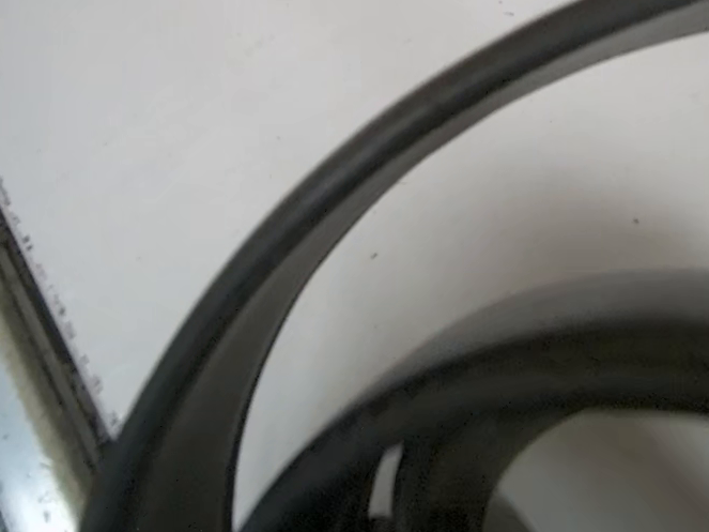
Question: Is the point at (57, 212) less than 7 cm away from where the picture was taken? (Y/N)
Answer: N.

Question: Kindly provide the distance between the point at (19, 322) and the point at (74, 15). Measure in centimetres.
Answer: Around 6.9 cm.

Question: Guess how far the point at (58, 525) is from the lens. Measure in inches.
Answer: Around 5.0 in.

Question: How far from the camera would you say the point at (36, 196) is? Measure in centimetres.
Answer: Around 15.0 cm.

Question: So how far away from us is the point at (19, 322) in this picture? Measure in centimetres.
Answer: Around 14.3 cm.

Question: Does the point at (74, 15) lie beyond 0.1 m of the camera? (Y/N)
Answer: Y.

